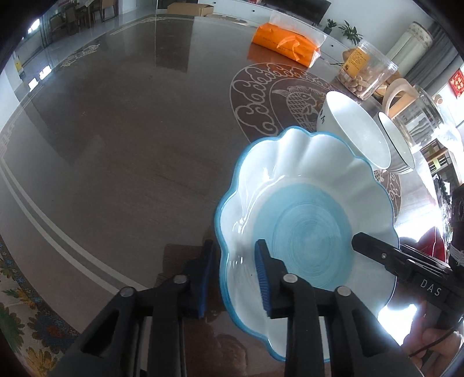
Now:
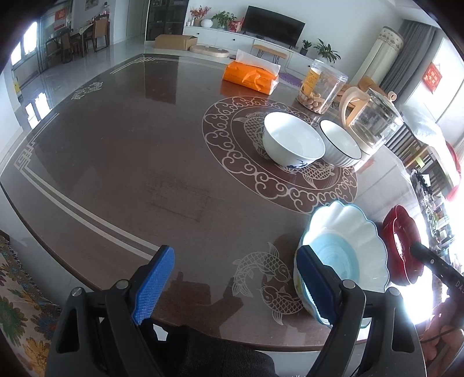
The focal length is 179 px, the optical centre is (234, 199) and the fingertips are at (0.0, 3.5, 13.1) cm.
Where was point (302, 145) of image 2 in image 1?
[362, 140]
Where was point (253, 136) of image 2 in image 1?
[299, 118]
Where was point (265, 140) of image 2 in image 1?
[325, 127]
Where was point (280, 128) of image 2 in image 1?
[339, 113]
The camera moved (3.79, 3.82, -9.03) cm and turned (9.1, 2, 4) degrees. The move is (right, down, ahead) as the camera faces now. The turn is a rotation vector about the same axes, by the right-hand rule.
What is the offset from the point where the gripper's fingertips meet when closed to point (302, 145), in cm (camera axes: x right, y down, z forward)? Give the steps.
Same point in image 1: (362, 140)
Lens distortion: too large to triangulate
Estimated depth ≈ 29.8 cm
Right of the camera ≈ 12.3 cm
Down from the camera ≈ -9.8 cm
Offset = (right, down, depth) - fingertips = (12.3, -9.8, 29.8) - (0.0, 3.5, 13.1) = (12.3, -13.3, 16.7) cm
Would the fingertips close on that exact spot? no
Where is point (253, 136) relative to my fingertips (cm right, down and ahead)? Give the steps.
Same point in image 1: (299, 118)
Lens distortion: too large to triangulate
Estimated depth ≈ 31.8 cm
Right of the camera ≈ 3.4 cm
Down from the camera ≈ -11.7 cm
Offset = (right, down, depth) - fingertips = (3.4, -11.7, 31.8) - (0.0, 3.5, 13.1) = (3.4, -15.2, 18.7) cm
Would the fingertips close on that exact spot? no
